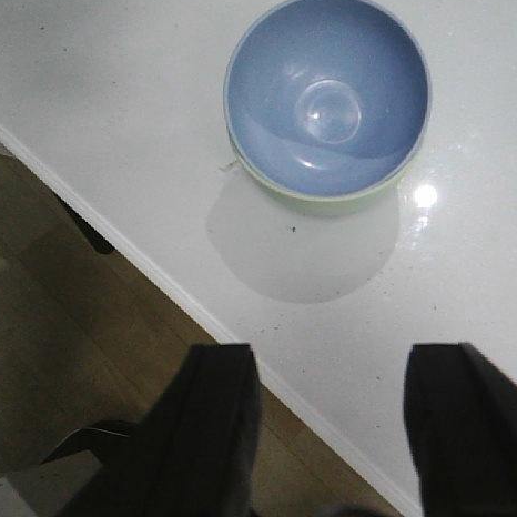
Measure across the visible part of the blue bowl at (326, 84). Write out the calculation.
Actual size ≈ 13.1 cm
Edges: (224, 97), (428, 97)
Apparent size = 428 - 224 = 204 px
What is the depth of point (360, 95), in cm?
40.2
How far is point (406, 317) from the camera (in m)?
0.360
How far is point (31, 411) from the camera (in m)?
1.029
